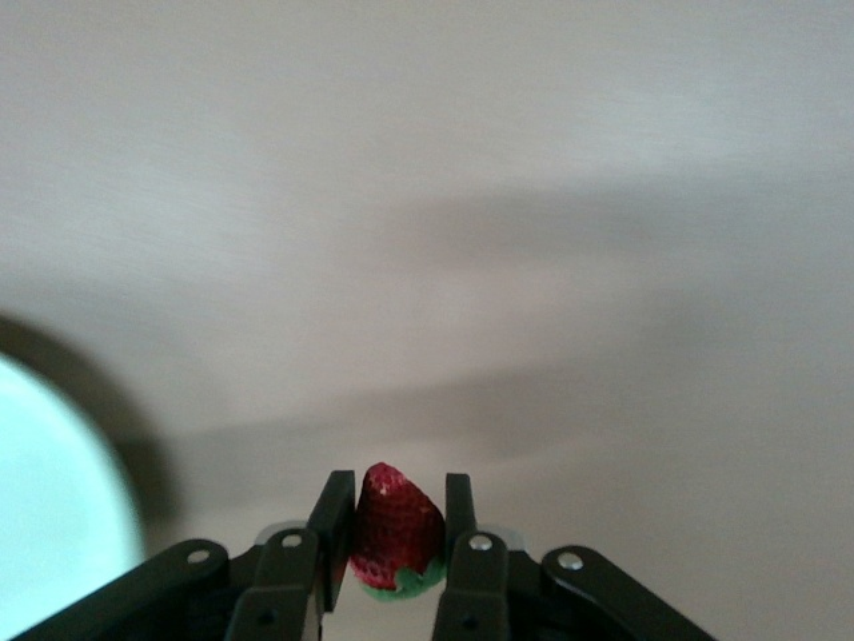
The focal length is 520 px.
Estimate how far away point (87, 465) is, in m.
0.214
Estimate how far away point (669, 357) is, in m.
0.245
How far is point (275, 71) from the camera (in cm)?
20.9
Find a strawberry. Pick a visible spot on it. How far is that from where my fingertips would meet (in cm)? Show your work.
Where the fingertips would meet: pixel (398, 522), depth ≈ 16.4 cm
Strawberry: pixel (398, 537), depth ≈ 14.1 cm
Forward = object depth − fingertip depth = 14.1 − 16.4 = -2.3 cm
Right of the fingertips ≈ 0.1 cm
Down from the fingertips ≈ -0.4 cm
Straight-line distance = √(forward² + right² + down²) = √((-2.3)² + 0.1² + (-0.4)²) = 2.3 cm
